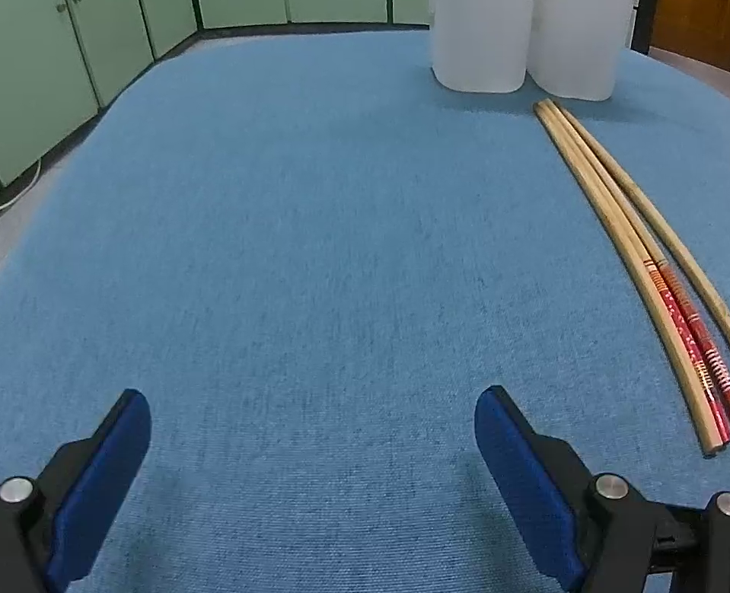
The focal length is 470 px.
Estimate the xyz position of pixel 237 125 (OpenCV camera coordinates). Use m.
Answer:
(-0.076, -0.104, 0.262)

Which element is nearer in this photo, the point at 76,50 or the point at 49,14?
the point at 49,14

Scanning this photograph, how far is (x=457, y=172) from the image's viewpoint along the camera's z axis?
0.226 m

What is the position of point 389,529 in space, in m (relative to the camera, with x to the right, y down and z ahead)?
(0.008, 0.065, 0.118)

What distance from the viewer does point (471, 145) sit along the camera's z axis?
0.801 feet

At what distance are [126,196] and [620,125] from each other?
0.313 metres

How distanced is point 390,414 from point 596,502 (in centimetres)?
7.8

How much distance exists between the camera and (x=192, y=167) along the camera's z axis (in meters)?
0.233

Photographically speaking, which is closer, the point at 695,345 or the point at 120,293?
the point at 695,345

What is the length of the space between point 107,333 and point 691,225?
282mm

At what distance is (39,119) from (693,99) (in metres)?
1.538

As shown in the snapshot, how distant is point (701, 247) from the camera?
0.629 ft

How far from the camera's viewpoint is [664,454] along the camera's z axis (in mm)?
128

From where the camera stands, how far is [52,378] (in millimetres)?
145

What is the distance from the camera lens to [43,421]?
0.133 meters

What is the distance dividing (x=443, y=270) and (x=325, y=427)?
7.9cm

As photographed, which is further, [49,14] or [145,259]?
[49,14]

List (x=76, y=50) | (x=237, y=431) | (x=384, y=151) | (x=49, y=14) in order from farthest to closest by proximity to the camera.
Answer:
1. (x=76, y=50)
2. (x=49, y=14)
3. (x=384, y=151)
4. (x=237, y=431)

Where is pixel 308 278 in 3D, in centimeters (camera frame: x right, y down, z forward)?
(-2.2, -0.7, 17.9)

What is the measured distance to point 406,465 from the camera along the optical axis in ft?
0.431

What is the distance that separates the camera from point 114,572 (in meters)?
0.103

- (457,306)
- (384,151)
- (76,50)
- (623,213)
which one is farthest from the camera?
(76,50)

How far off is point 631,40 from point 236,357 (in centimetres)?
218.1
